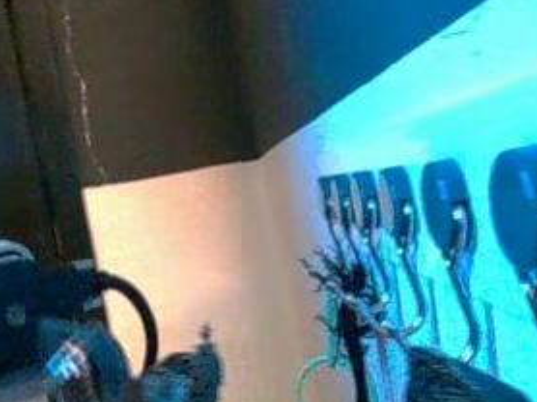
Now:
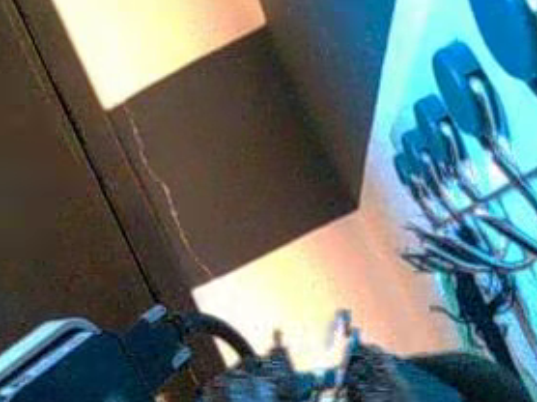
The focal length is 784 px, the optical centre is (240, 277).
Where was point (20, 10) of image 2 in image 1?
out of view
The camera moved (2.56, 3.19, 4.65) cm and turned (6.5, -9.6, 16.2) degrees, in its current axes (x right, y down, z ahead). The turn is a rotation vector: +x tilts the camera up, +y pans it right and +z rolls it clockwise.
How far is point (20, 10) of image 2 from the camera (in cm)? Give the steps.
Match in image 1: out of view, so can't triangulate
Depth by eye ≈ 80.1 cm
